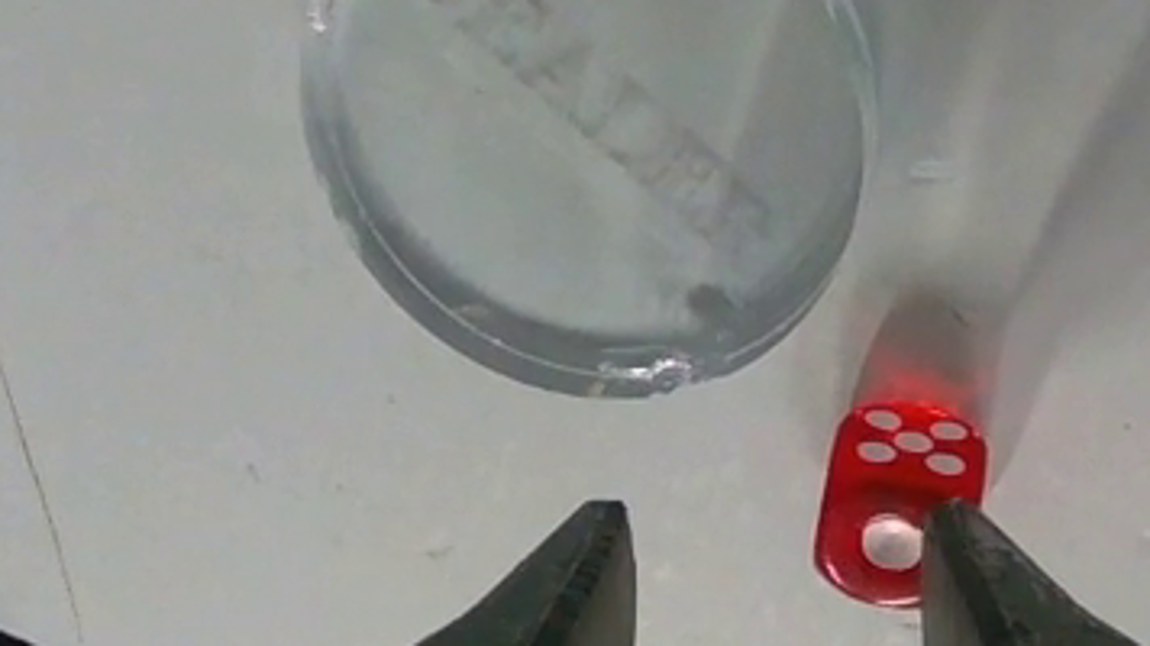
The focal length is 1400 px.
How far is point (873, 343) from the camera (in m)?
0.16
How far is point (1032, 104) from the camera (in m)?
0.15
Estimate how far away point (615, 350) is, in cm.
16.4
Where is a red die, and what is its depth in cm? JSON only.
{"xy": [906, 463], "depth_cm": 15.5}
